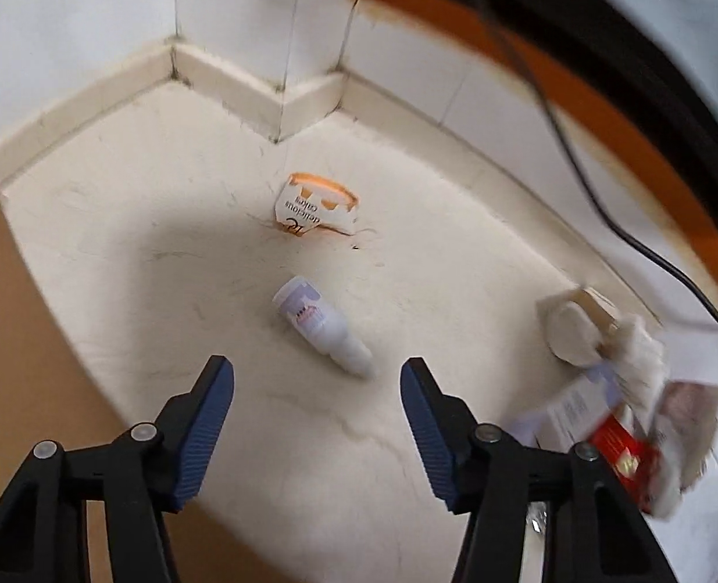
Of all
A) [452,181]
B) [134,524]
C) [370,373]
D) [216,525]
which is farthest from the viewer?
[452,181]

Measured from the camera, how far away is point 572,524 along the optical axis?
54 mm

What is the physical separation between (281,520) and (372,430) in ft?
0.27

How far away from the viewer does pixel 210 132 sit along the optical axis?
30.5 centimetres

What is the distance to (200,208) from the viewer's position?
0.867ft

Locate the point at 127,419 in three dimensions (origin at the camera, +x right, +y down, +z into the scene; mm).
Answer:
(-139, 82, 177)

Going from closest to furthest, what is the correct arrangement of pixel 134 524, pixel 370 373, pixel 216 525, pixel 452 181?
pixel 134 524 → pixel 216 525 → pixel 370 373 → pixel 452 181

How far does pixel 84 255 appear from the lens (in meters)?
0.22

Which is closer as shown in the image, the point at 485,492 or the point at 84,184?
the point at 485,492

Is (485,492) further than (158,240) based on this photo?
No

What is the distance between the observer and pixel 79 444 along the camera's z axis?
0.523 feet

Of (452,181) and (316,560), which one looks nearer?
(316,560)

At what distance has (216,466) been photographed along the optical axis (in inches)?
7.22

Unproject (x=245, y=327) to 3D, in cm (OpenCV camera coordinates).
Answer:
(-7.6, 2.5, 23.2)

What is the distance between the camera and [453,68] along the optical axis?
0.25 metres

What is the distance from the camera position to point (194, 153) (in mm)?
289

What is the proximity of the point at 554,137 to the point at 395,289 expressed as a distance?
180 millimetres

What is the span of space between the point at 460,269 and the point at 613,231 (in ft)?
0.50

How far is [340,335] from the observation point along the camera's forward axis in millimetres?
207

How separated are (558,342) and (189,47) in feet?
1.53

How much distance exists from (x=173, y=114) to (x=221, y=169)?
106mm

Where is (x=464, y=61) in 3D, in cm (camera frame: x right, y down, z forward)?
(9.1, -18.4, 24.0)

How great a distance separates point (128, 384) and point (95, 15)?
1.139ft
